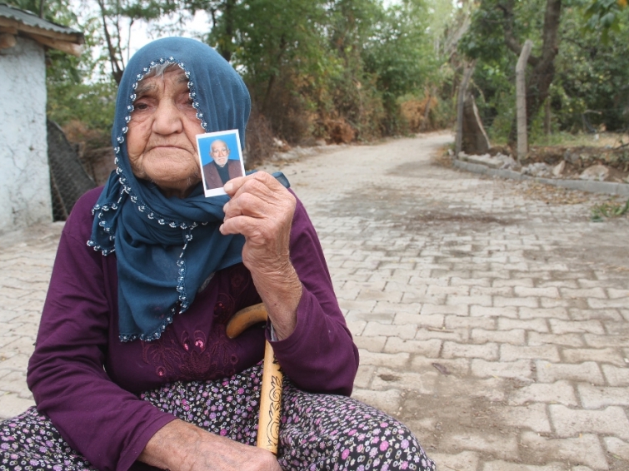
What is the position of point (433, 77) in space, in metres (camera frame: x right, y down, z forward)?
(6.39, -8.46, 30.62)

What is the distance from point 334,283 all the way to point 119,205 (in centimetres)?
334

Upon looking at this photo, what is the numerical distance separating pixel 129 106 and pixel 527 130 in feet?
41.3

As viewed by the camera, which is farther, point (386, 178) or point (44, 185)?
point (386, 178)

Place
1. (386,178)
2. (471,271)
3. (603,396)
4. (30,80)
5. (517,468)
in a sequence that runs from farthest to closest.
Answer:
(386,178)
(30,80)
(471,271)
(603,396)
(517,468)

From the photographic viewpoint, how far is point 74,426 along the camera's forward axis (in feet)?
4.77

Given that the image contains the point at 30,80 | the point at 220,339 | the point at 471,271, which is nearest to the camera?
the point at 220,339

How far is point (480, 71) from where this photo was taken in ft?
56.2

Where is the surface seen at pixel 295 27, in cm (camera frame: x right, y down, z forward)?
(-46, -502, 1383)

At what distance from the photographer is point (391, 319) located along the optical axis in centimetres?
402

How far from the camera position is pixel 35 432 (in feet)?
4.79

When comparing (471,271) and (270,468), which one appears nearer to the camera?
(270,468)

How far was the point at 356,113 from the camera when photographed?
77.9 feet

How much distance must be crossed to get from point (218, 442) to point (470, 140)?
13763 mm

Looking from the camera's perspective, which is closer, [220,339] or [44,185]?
[220,339]

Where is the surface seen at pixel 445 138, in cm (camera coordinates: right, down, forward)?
(607, -450, 2647)

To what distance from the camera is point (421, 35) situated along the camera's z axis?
1079 inches

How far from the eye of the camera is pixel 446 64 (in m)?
33.8

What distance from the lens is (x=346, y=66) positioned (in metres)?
23.6

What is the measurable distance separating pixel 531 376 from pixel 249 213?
7.51 ft

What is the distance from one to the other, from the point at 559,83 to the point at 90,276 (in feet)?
54.5

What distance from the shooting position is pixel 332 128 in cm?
2193

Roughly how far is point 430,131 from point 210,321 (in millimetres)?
32908
